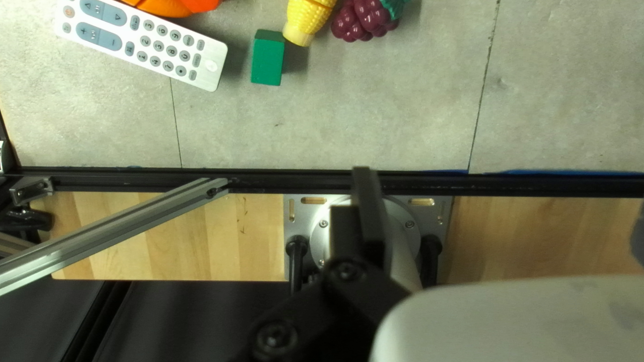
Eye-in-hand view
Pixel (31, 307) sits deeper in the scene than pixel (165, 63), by 0.665 m.
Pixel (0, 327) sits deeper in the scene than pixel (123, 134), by 0.548 m.
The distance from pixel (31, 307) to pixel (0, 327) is 0.072 m.
